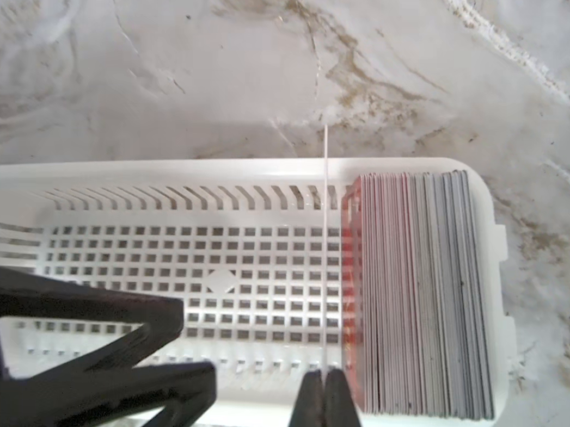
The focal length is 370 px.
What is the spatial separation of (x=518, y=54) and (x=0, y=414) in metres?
0.26

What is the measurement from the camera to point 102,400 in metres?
0.10

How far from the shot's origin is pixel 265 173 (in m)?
0.18

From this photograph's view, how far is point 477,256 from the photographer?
134mm

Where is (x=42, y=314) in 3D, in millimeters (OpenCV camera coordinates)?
(-79, 30, 134)

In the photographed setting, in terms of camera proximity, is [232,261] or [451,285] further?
[232,261]

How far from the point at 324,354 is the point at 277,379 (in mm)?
28

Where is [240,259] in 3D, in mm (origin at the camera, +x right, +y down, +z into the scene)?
(-24, 23, 210)

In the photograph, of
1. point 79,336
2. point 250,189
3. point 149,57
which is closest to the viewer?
point 250,189

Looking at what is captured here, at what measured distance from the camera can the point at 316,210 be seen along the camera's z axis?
20.6 centimetres

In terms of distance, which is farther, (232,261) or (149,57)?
(149,57)

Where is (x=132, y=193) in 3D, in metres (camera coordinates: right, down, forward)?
(-0.085, -0.011, 0.217)

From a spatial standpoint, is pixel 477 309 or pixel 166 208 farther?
pixel 166 208

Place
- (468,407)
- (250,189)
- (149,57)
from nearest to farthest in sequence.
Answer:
1. (468,407)
2. (250,189)
3. (149,57)

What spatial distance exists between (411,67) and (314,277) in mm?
130

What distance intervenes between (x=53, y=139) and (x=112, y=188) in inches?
3.29

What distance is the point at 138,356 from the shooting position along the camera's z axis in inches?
6.17

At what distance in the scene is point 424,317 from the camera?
0.14m

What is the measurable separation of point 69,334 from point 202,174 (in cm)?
12.0

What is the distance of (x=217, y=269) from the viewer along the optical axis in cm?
21.2

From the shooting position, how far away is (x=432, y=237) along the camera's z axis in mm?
139

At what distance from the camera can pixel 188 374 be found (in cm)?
11.9

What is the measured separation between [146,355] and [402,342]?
102 mm
